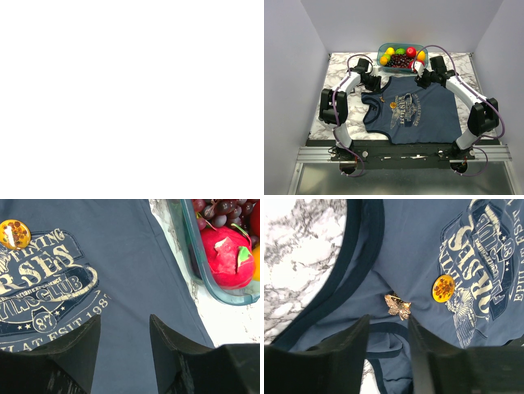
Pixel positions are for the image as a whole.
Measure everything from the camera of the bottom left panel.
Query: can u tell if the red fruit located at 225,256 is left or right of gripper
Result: My answer: right.
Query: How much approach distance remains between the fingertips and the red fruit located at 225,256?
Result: Estimated 12.0 cm.
